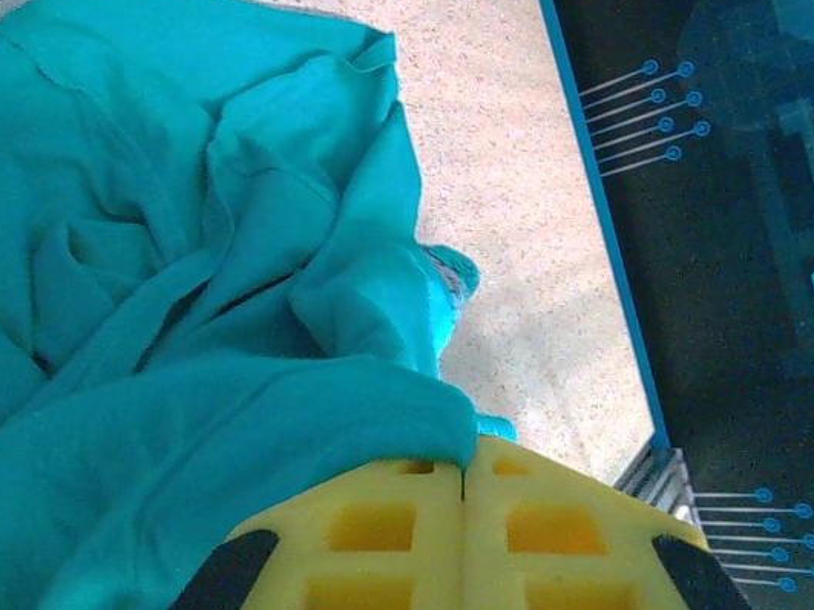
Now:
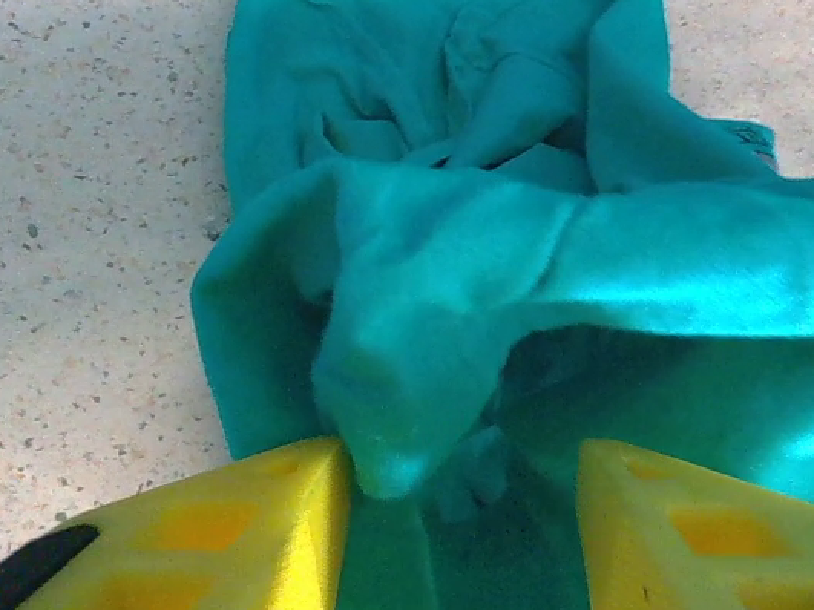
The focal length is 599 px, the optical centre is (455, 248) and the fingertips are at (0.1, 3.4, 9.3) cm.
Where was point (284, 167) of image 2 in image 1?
[10, 277]
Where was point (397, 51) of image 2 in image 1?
[154, 147]
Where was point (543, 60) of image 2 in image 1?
[304, 179]
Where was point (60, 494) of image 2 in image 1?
out of view
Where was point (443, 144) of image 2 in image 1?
[199, 257]
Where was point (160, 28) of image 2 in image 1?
out of view
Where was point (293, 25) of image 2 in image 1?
[34, 107]
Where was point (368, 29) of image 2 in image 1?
[123, 120]
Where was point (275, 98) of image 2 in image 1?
[3, 193]
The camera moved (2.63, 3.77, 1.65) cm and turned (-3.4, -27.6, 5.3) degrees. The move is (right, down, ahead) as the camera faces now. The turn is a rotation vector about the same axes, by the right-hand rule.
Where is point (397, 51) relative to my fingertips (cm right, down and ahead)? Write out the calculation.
Same point in image 1: (154, 147)
Lens distortion: small
Without the rotation = (154, 147) rotated by (3.4, 27.6, -5.3) degrees = (454, 136)
Parallax in y = 136 - 51 = 85 px
Pixels from centre = 136 - 248 = -112 px
Depth = (focal length · move down - pixels from centre · move ahead) / parallax = (599 · 3.77 - (-112) · 1.65) / 85 = (2258.23 - (-184.8)) / 85 = 2443.03 / 85 = 28.7 cm
Right of the camera = (x - centre x) · depth / focal length = (397 - 455) · 28.7 / 599 = -2.8 cm
Down from the camera = (y - centre y) · depth / focal length = (51 - 248) · 28.7 / 599 = -9.4 cm
From the fingertips = (right, down, depth) - fingertips = (-2.8, -9.4, 28.7) - (0.1, 3.4, 9.3) = (-2.9, -12.8, 19.4) cm
Would closing now pinch that exact spot? no
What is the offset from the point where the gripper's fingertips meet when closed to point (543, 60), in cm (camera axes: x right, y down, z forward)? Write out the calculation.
Same point in image 1: (304, 179)
Lens distortion: small
Without the rotation = (304, 179) rotated by (3.4, 27.6, -5.3) degrees = (590, 143)
Parallax in y = 143 - 60 = 83 px
Pixels from centre = 143 - 248 = -105 px
Depth = (focal length · move down - pixels from centre · move ahead) / parallax = (599 · 3.77 - (-105) · 1.65) / 83 = (2258.23 - (-173.25)) / 83 = 2431.48 / 83 = 29.3 cm
Right of the camera = (x - centre x) · depth / focal length = (543 - 455) · 29.3 / 599 = 4.3 cm
Down from the camera = (y - centre y) · depth / focal length = (60 - 248) · 29.3 / 599 = -9.2 cm
From the fingertips = (right, down, depth) - fingertips = (4.3, -9.2, 29.3) - (0.1, 3.4, 9.3) = (4.2, -12.6, 20.0) cm
Would closing now pinch that exact spot? no
